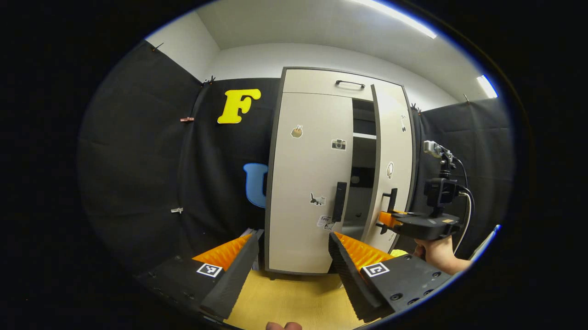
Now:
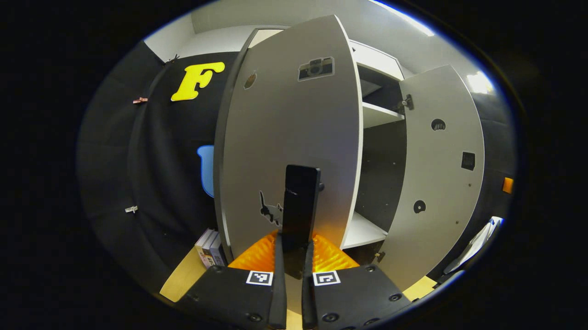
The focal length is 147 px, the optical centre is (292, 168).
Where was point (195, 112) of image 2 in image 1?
[240, 134]
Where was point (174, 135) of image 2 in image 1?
[223, 153]
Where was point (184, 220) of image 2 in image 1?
[226, 220]
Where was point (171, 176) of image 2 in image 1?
[219, 185]
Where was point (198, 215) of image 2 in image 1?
[239, 219]
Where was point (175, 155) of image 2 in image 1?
[224, 169]
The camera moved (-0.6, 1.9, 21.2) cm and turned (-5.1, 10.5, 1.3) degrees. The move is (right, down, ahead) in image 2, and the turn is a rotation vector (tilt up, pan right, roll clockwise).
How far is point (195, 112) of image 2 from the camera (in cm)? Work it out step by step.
Same point in image 1: (240, 134)
Lens distortion: too large to triangulate
Estimated depth ≈ 55.3 cm
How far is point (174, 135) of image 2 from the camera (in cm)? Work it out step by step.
Same point in image 1: (223, 153)
Lens distortion: too large to triangulate
Estimated depth ≈ 53.7 cm
